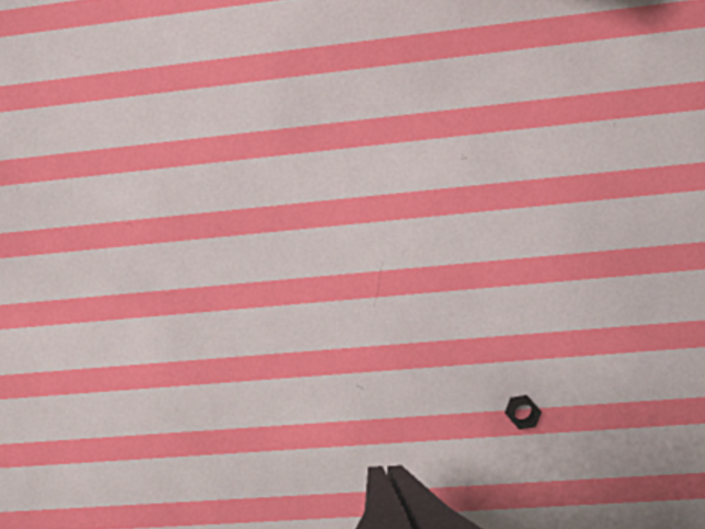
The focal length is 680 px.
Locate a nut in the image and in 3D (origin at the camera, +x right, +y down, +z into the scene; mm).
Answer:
(526,421), at (57, 52, 238)

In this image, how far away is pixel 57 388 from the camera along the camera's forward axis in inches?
9.31

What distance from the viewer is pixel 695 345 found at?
0.786ft

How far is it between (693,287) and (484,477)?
9.3 cm

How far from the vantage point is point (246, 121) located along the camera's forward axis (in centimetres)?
22.8

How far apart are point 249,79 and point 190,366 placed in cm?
10.2

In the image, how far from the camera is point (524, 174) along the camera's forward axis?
0.761ft

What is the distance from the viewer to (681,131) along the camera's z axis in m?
0.232

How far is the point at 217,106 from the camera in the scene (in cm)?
22.7

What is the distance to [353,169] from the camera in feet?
0.756

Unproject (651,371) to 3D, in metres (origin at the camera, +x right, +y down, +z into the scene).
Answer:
(0.097, 0.035, 0.240)

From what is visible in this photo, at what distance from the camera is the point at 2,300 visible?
233mm

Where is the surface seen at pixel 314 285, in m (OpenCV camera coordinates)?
(-0.014, 0.007, 0.234)
